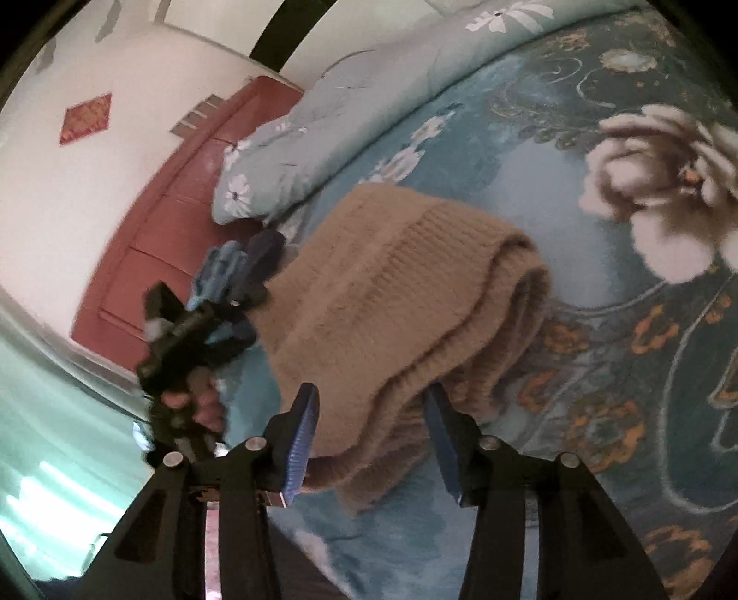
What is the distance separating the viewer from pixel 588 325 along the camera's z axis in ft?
0.337

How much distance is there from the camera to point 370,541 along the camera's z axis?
147 mm

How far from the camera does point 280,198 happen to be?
30.79 inches

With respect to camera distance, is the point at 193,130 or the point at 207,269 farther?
the point at 193,130

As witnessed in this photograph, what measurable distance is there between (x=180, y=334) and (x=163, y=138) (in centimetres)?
148.1

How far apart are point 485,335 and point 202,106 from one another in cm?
183.8

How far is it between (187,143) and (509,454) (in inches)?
59.36

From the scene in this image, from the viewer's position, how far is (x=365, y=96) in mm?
633

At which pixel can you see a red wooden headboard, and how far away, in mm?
[175,222], 880 mm

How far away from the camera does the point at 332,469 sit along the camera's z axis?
145 mm

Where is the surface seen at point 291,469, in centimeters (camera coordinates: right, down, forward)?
(-2.2, 4.5, 7.3)

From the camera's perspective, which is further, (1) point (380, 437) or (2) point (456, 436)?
(1) point (380, 437)

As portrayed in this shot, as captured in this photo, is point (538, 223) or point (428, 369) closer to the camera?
point (428, 369)

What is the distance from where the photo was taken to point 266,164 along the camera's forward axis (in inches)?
31.53

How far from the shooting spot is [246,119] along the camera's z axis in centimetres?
109.9

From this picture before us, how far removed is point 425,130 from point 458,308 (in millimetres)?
379

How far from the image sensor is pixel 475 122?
0.259m

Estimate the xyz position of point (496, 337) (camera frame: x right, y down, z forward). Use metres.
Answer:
(0.060, 0.009, 0.121)

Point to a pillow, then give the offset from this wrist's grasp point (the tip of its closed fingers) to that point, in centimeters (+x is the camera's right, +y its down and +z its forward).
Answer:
(300, 153), offset (-21.4, -55.4, 63.7)

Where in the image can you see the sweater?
[391, 296]
